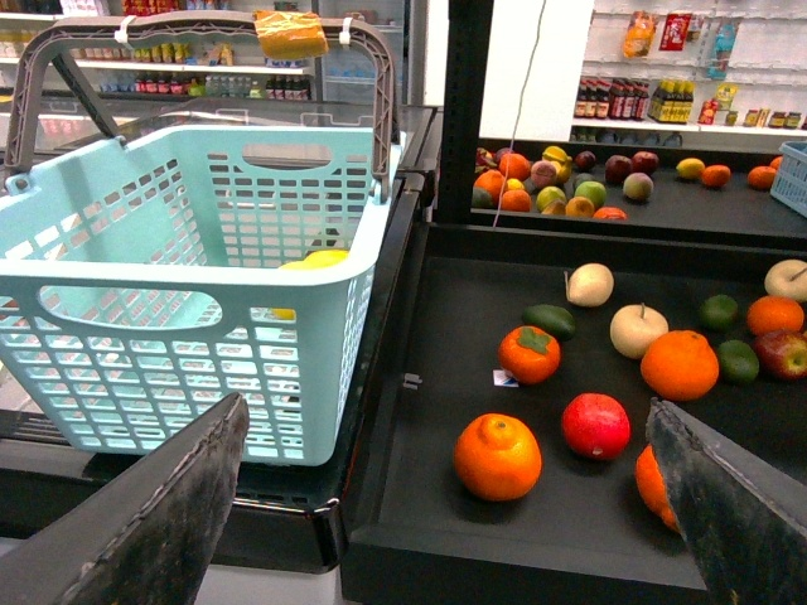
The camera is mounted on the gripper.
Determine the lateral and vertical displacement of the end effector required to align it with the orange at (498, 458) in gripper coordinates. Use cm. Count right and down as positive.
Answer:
(9.0, 32.2)
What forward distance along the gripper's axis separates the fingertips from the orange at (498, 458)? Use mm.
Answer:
292
